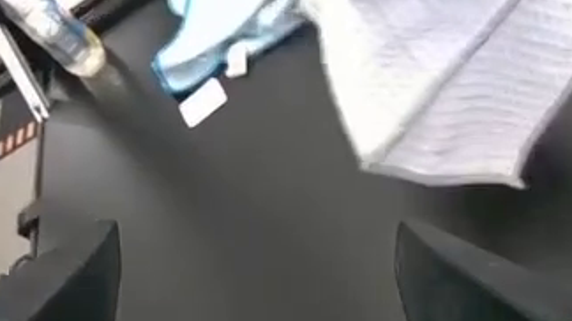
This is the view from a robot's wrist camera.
Which lies at the greater depth: the point at column 512, row 83 or the point at column 166, row 131? Answer: the point at column 166, row 131
Depth reading at the point at column 119, row 90 (cm)? Answer: ~67.8 cm
Can you tell me whether the point at column 50, row 120 or the point at column 57, row 258 is closer to the camera? Answer: the point at column 57, row 258
The point at column 159, row 290 is how far from the camera (cm)? Answer: ~49.1 cm
What is the Euclidean distance between the point at column 119, row 90 and the point at column 57, row 258 (cm)? Answer: ~62.9 cm
What's the range from the camera to the point at column 82, row 67 (cm)? Answer: ~70.9 cm
